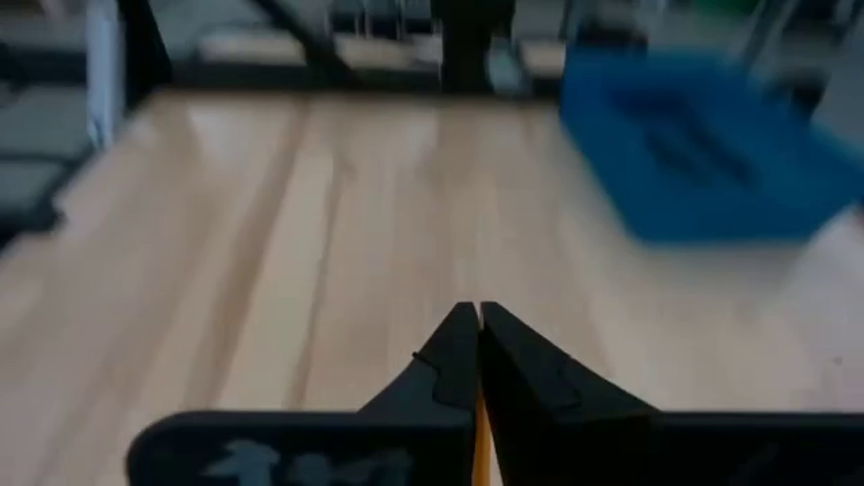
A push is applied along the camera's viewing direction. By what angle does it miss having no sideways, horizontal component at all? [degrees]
about 46°
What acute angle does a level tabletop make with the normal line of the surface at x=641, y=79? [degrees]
about 5°
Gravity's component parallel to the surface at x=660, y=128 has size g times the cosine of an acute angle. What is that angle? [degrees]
about 89°
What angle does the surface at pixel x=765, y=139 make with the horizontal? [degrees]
about 79°
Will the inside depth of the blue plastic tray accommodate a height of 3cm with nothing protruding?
yep
